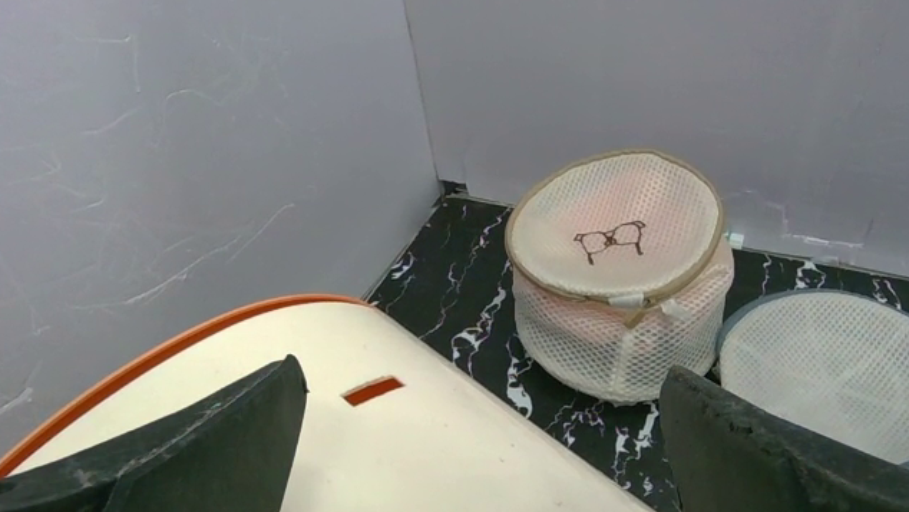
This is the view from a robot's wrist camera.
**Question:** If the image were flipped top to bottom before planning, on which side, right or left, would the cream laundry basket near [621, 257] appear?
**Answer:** Right.

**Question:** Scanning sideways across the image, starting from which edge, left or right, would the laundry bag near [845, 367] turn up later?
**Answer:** Left.

